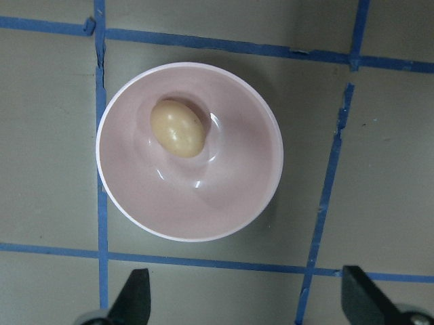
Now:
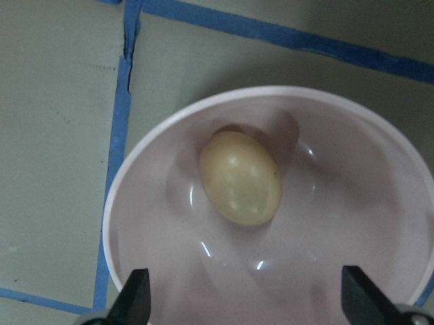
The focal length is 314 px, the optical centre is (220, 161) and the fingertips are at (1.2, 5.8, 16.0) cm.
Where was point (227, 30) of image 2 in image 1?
[157, 42]
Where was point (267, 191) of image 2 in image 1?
[195, 134]
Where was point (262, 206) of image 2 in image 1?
[193, 144]
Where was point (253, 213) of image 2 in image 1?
[189, 150]
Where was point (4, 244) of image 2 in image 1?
[31, 209]
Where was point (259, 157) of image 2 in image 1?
[186, 113]
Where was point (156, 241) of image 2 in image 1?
[132, 177]
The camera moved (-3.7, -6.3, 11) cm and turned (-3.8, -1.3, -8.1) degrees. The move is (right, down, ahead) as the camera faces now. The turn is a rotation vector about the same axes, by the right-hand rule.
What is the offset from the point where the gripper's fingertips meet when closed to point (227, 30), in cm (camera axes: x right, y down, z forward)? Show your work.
Match in image 1: (157, 42)
Lens distortion: small
Corrected for the turn = (157, 42) rotated by (3.8, 1.3, 8.1) degrees = (182, 11)
Disparity in x = 182 - 227 = -45 px
Pixels from centre = 182 - 220 = -38 px
Depth = (focal length * move right - pixels from centre * move ahead) / disparity = (314 * (-3.7) - (-38) * 11) / (-45) = (-1161.8 - (-418)) / (-45) = -743.8 / (-45) = 16.5 cm
Right of the camera = (x - centre x) * depth / focal length = (227 - 220) * 16.5 / 314 = 0.4 cm
Down from the camera = (y - centre y) * depth / focal length = (30 - 161) * 16.5 / 314 = -6.9 cm
Offset = (right, down, depth) - fingertips = (0.4, -6.9, 16.5) - (1.2, 5.8, 16.0) = (-0.8, -12.7, 0.5) cm
If I closed now, would that point be between the fingertips? no
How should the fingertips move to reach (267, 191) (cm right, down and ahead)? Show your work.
Match in image 1: (195, 134)
Lens distortion: small
Corrected for the turn = (195, 134) rotated by (3.8, 1.3, 8.1) degrees = (208, 110)
Disparity in y = 110 - 191 = -81 px
Pixels from centre = 110 - 161 = -51 px
Depth = (focal length * move down - pixels from centre * move ahead) / disparity = (314 * (-6.3) - (-51) * 11) / (-81) = (-1978.2 - (-561)) / (-81) = -1417.2 / (-81) = 17.5 cm
Right of the camera = (x - centre x) * depth / focal length = (267 - 220) * 17.5 / 314 = 2.6 cm
Down from the camera = (y - centre y) * depth / focal length = (191 - 161) * 17.5 / 314 = 1.7 cm
Offset = (right, down, depth) - fingertips = (2.6, 1.7, 17.5) - (1.2, 5.8, 16.0) = (1.4, -4.1, 1.5) cm
If I closed now, would that point be between the fingertips? no
